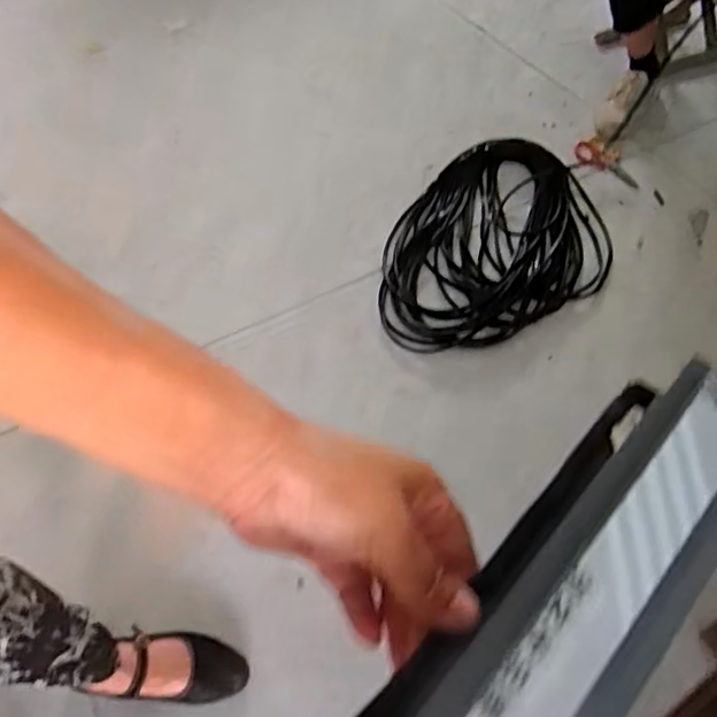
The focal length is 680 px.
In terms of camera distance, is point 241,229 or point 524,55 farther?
point 524,55

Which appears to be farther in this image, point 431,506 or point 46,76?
point 46,76

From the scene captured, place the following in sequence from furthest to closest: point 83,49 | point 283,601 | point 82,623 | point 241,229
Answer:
point 83,49
point 241,229
point 283,601
point 82,623

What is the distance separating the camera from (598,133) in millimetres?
1584

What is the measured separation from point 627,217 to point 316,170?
70.1 cm

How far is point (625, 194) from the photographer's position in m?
1.53

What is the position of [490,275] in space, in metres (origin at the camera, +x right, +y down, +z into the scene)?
(0.266, -0.168, 1.375)

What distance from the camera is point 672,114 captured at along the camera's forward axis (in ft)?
5.55

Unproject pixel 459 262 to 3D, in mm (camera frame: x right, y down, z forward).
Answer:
(211, -201, 1428)

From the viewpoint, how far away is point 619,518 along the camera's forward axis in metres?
0.25

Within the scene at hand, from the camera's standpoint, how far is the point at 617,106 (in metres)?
1.59

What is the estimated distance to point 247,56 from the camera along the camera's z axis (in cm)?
182.2

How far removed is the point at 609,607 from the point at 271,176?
145.7 centimetres

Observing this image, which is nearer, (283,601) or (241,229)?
(283,601)

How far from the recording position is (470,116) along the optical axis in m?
1.69

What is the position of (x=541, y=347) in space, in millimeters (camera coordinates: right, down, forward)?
(346, -21, 1288)

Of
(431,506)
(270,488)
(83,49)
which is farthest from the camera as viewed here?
(83,49)

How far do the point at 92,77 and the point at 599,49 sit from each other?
1.35m

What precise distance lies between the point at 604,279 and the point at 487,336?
10.81 inches

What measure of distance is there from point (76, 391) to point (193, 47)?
181.9cm

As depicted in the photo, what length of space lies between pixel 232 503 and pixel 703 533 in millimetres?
180

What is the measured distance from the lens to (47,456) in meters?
1.21

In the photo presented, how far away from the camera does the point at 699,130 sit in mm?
1645
